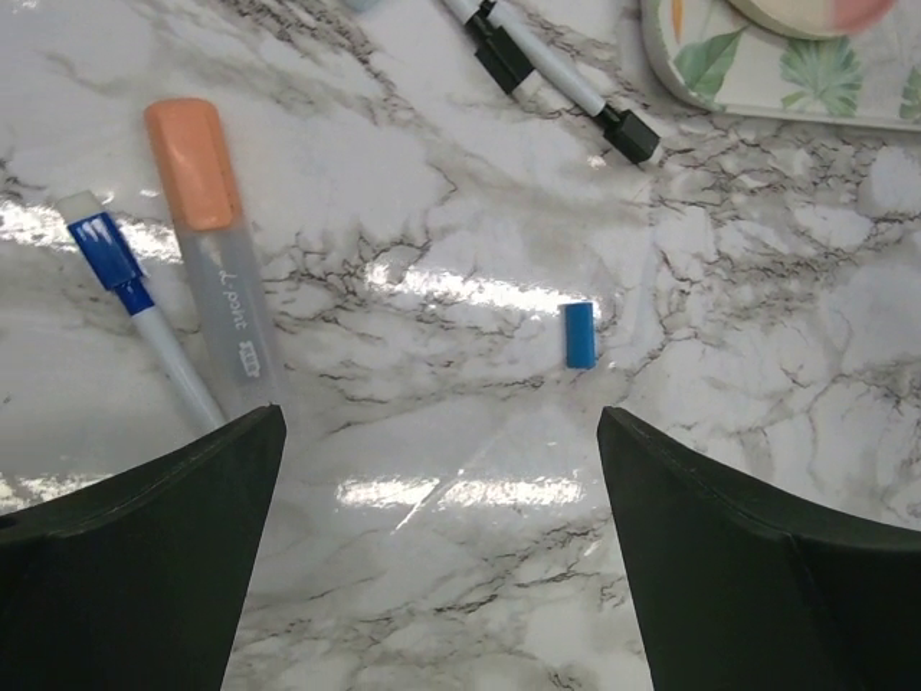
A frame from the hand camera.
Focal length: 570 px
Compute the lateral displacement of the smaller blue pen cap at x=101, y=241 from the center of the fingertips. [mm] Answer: 110 mm to the left
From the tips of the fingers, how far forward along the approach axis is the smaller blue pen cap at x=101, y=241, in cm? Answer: about 6.1 cm
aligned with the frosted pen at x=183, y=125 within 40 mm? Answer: no
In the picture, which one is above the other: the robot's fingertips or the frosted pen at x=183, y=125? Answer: the frosted pen at x=183, y=125
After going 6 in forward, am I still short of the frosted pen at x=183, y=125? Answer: no
